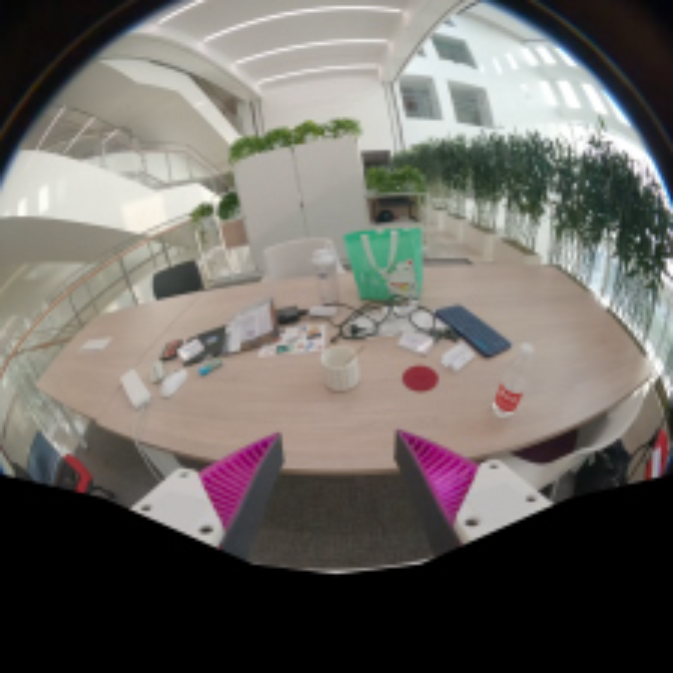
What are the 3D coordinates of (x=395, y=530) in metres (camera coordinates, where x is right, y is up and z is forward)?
(0.287, -0.986, 1.024)

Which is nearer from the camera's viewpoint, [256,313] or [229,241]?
[256,313]

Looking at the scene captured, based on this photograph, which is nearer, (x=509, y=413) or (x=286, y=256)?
(x=509, y=413)

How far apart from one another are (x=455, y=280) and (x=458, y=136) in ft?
11.512

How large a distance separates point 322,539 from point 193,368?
105.2cm

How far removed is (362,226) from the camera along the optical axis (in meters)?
2.935

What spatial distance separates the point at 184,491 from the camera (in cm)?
7.3

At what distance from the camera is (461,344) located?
0.660 metres

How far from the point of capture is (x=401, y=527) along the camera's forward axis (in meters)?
1.034

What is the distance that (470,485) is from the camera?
0.081 m

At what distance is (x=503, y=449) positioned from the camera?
40.6cm

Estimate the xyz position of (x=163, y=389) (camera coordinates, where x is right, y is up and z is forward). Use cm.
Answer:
(-51.4, -15.9, 63.7)

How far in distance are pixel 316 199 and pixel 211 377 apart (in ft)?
8.742

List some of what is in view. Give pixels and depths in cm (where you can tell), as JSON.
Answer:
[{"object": "green bag", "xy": [383, 262], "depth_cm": 86.4}, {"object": "clear glass", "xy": [344, 368]}, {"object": "white cabinet", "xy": [301, 193], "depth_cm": 271.8}, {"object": "clear plastic bottle", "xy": [509, 395]}, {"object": "large rounded wooden table", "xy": [181, 422], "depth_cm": 56.8}]

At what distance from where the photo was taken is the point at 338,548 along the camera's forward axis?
0.979m

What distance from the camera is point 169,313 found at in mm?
1159

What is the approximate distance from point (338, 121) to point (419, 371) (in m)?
3.137
